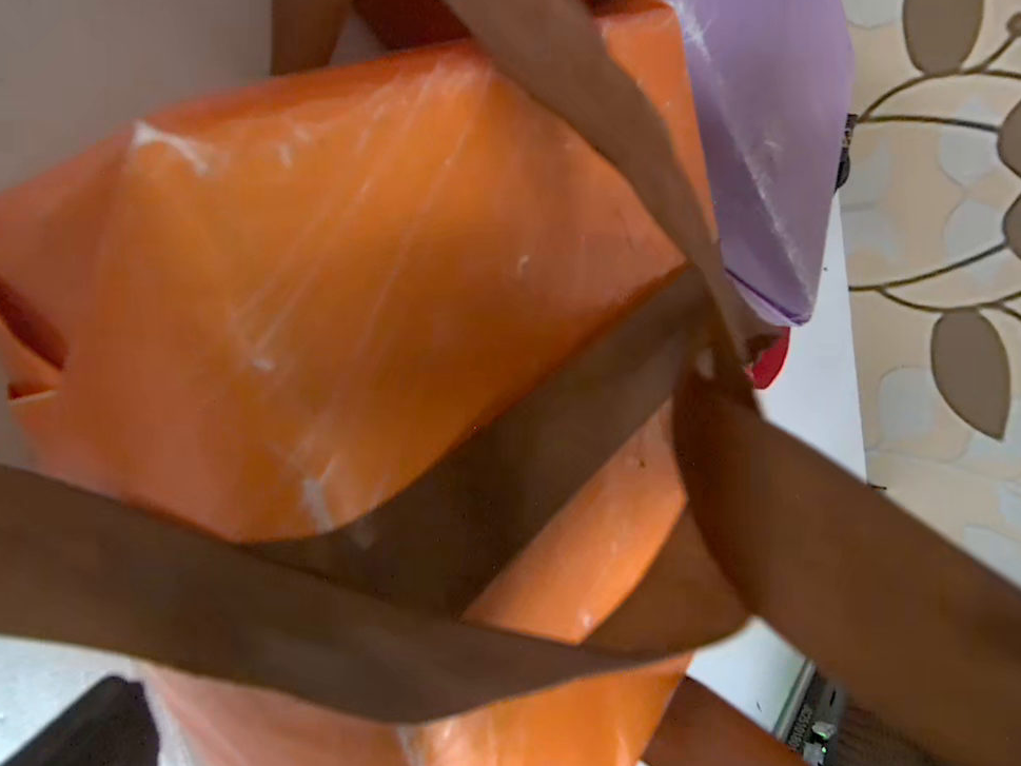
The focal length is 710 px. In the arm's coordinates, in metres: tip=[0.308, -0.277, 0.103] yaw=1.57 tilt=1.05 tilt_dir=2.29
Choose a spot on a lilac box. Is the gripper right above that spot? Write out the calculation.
Lilac box: at (758, 64)
Spot straight below the gripper: (447, 696)
Gap right in the picture ~ 0.120 m
Gap up in the picture ~ 0.131 m
Picture right, in the arm's axes = (cos(yaw), sin(yaw)) = (cos(1.57), sin(1.57)) = (0.001, 1.000)
Picture up, in the arm's axes = (-sin(yaw), cos(yaw)) = (-1.000, 0.001)
Move = gap right * picture right + gap up * picture up = 0.120 * (0.001, 1.000) + 0.131 * (-1.000, 0.001) = (-0.131, 0.120) m
Goal = tip + move = (0.308, -0.277) + (-0.131, 0.120) = (0.177, -0.157) m
Length of the move = sqrt((-0.131)**2 + 0.120**2) = 0.178 m
Lined up (within 0.02 m)? 0.178 >= 0.02, so no
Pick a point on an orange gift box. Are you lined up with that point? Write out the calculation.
Orange gift box: at (309, 293)
Spot straight below the gripper: (447, 696)
Gap right in the picture ~ -0.025 m
Gap up in the picture ~ 0.051 m
Picture right, in the arm's axes = (cos(yaw), sin(yaw)) = (cos(1.57), sin(1.57)) = (0.001, 1.000)
Picture up, in the arm's axes = (-sin(yaw), cos(yaw)) = (-1.000, 0.001)
Move = gap right * picture right + gap up * picture up = -0.025 * (0.001, 1.000) + 0.051 * (-1.000, 0.001) = (-0.051, -0.025) m
Goal = tip + move = (0.308, -0.277) + (-0.051, -0.025) = (0.257, -0.302) m
Length of the move = sqrt((-0.051)**2 + (-0.025)**2) = 0.057 m
Lined up (within 0.02 m)? 0.057 >= 0.02, so no
